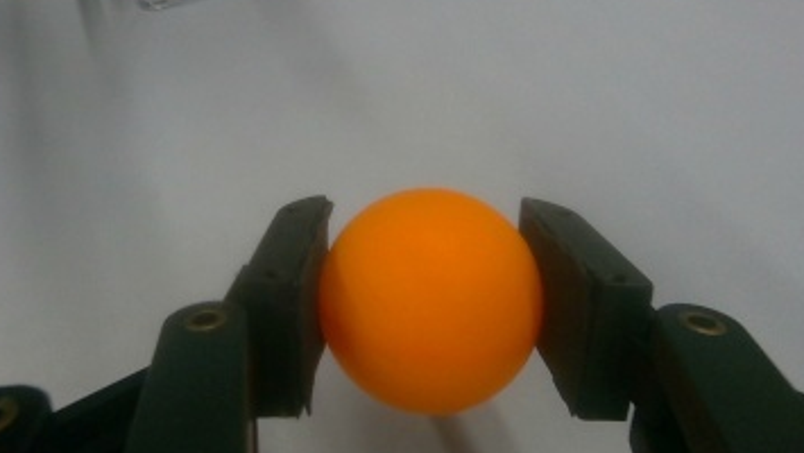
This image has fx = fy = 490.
Q: How wide do my fingers need to spread to hold the orange ball at <429, 293>?
A: 1.3 inches
